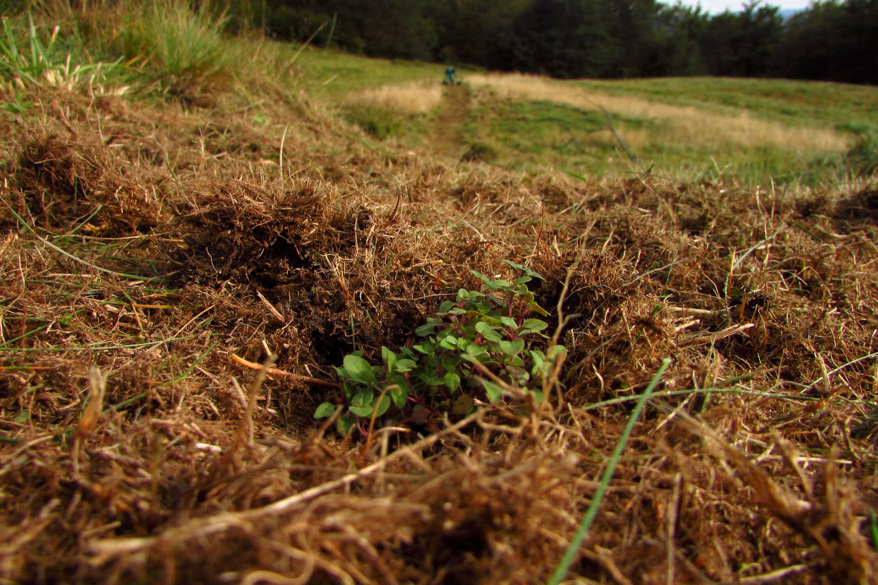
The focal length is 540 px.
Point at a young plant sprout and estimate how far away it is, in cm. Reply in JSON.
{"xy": [453, 359], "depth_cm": 26.0}
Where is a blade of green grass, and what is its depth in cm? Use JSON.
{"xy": [699, 391], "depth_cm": 25.2}
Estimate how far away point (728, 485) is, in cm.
23.8
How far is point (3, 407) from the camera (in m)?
0.250
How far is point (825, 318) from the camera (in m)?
0.311
